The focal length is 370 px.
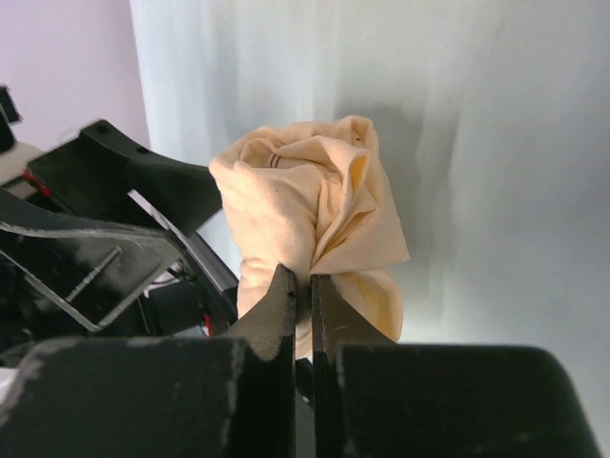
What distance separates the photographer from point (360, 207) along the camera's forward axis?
0.431 ft

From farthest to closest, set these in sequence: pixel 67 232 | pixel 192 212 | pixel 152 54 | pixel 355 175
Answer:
1. pixel 152 54
2. pixel 192 212
3. pixel 67 232
4. pixel 355 175

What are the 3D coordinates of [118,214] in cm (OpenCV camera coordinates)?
(-13.2, -1.2, 25.6)

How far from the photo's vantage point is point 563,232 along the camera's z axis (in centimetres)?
10.6

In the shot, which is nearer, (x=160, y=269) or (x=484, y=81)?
(x=484, y=81)

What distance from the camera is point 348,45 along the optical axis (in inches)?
6.45

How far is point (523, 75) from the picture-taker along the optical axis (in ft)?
0.35

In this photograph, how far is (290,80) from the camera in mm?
209

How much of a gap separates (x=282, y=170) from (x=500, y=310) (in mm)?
91

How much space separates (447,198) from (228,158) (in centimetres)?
8.9

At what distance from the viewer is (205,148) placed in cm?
35.7

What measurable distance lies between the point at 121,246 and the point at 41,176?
0.315 feet

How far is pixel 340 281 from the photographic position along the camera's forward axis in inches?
5.28

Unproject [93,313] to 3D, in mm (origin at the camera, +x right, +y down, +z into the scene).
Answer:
(-117, 44, 200)

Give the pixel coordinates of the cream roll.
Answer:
(307, 205)

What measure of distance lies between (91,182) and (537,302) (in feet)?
0.85

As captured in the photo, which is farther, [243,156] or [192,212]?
[192,212]

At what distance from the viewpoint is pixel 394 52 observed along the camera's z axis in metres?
0.14
